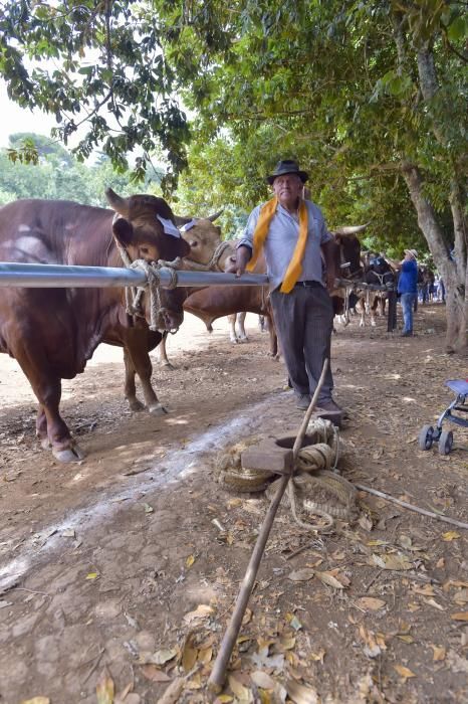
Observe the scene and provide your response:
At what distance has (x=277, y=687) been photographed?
163cm

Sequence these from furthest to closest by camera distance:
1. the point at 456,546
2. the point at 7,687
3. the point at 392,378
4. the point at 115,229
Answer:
the point at 392,378
the point at 115,229
the point at 456,546
the point at 7,687

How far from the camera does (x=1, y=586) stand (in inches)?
86.1

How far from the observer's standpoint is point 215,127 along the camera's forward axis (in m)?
9.38

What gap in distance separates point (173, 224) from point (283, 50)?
14.4 ft

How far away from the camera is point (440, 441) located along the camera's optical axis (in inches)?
141

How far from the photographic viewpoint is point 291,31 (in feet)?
19.5

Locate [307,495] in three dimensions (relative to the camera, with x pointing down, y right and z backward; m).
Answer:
(0.79, 0.41, -2.65)

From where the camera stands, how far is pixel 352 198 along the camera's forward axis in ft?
45.4

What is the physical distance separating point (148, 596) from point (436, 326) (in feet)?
44.8

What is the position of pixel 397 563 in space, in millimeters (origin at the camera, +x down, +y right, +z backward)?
(1005, 776, -2270)

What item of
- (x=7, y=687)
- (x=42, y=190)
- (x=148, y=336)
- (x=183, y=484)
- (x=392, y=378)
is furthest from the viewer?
(x=42, y=190)

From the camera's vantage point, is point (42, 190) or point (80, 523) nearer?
point (80, 523)

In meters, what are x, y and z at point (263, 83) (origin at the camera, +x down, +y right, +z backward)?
(-4.05, 0.45, -7.21)

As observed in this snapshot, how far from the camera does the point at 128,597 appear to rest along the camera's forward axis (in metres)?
2.04

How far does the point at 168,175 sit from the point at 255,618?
20.3ft

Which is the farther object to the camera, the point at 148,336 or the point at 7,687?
the point at 148,336

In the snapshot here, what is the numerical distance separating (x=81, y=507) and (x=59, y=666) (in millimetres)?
1216

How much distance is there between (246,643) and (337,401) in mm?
3423

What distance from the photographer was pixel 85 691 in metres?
1.62

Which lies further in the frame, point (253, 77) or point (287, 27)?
point (253, 77)

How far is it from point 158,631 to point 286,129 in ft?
32.6

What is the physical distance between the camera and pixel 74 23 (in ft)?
18.3
